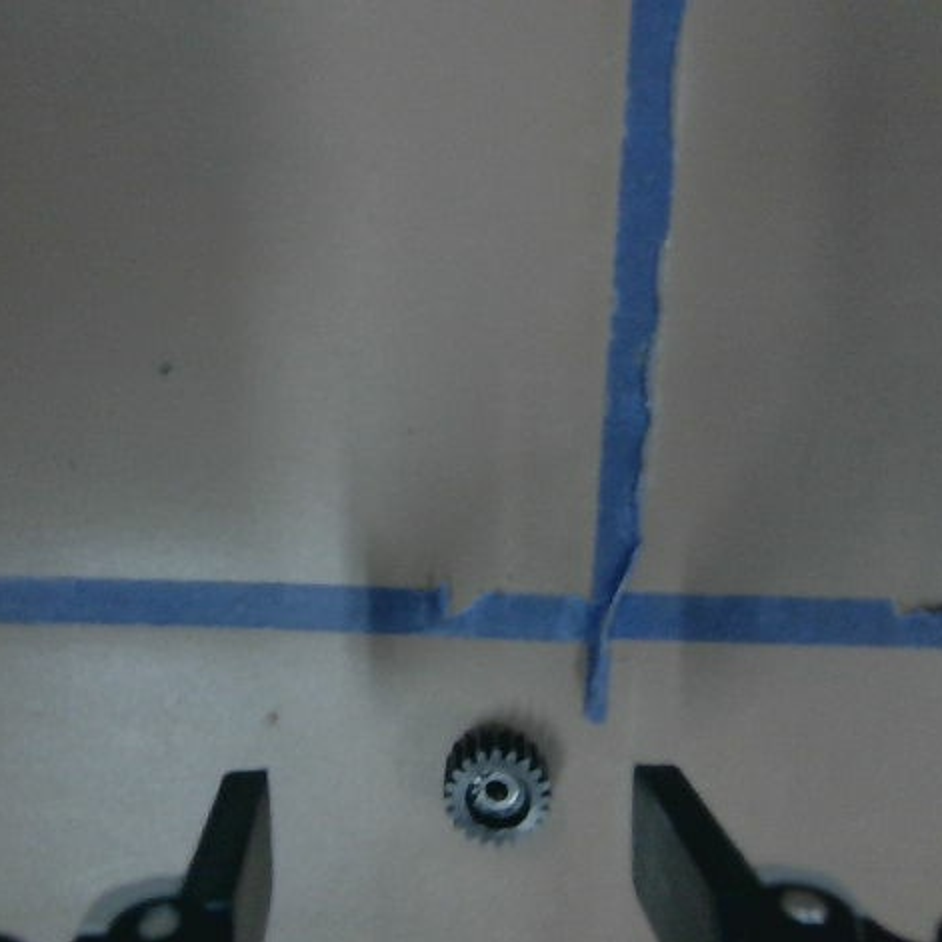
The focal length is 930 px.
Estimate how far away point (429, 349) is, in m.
0.184
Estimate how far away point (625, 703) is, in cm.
19.3
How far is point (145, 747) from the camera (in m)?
0.202
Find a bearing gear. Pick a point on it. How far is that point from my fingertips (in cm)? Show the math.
Where the fingertips would meet: at (448, 814), depth ≈ 16.0 cm
Bearing gear: at (499, 775), depth ≈ 19.1 cm
Forward = object depth − fingertip depth = 19.1 − 16.0 = 3.1 cm
Right of the fingertips ≈ 1.3 cm
Down from the fingertips ≈ 0.3 cm
Distance = √(forward² + right² + down²) = √(3.1² + 1.3² + 0.3²) = 3.4 cm
